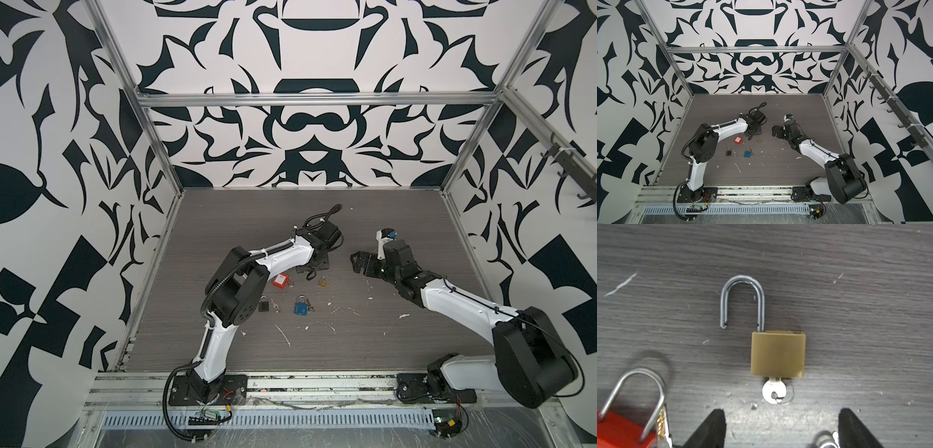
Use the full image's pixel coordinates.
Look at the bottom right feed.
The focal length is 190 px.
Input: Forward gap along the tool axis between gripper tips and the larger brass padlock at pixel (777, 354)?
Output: 3.5 centimeters
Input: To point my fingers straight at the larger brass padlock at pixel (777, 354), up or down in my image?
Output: Up
